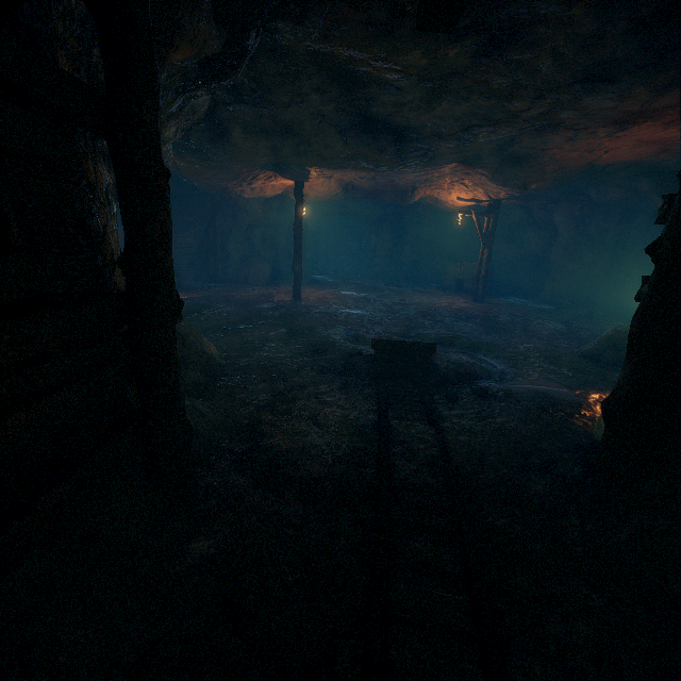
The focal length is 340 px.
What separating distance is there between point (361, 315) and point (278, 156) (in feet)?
18.2

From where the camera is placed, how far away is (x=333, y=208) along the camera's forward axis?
77.5 ft

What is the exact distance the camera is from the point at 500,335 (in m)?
10.5

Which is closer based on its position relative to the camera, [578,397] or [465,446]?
[465,446]

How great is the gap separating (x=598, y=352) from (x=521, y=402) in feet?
14.2

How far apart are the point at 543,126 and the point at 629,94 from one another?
196 centimetres

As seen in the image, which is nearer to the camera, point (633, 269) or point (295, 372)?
point (295, 372)

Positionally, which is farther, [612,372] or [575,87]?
[612,372]

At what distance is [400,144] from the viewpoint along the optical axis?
8.06 m

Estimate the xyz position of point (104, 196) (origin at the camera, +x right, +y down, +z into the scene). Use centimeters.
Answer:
(-198, -121, 285)

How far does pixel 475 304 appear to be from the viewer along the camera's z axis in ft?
52.0

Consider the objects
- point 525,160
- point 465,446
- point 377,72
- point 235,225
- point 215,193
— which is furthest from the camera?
point 235,225

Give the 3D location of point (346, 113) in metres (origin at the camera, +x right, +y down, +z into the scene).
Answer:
(0.12, -4.52, 6.77)

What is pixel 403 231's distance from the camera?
80.8ft

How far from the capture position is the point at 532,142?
804 cm

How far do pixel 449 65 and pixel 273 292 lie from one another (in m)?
12.4

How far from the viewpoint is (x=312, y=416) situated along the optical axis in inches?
186

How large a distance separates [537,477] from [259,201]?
60.6 feet

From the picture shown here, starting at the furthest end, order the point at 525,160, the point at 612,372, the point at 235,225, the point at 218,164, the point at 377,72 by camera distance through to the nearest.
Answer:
the point at 235,225 > the point at 218,164 > the point at 525,160 > the point at 612,372 > the point at 377,72

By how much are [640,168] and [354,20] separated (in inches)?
448

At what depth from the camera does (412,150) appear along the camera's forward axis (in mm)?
8398

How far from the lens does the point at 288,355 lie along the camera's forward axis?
7.50 meters

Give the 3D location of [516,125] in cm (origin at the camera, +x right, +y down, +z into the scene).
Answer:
(343, -419, 662)
